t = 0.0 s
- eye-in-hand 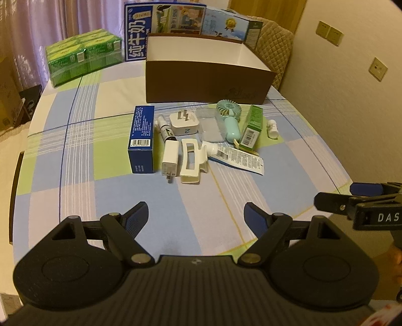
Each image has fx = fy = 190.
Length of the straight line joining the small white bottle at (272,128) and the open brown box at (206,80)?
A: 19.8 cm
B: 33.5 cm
A: 19.8 cm
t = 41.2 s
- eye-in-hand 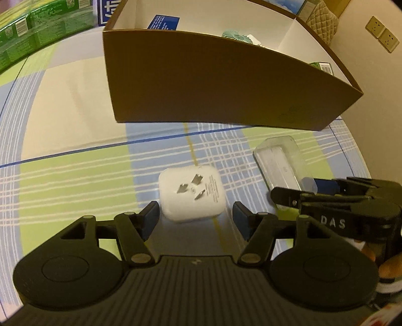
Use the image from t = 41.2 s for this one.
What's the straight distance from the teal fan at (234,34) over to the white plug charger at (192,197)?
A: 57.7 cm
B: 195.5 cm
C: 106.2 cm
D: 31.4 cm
D: 31.4 cm
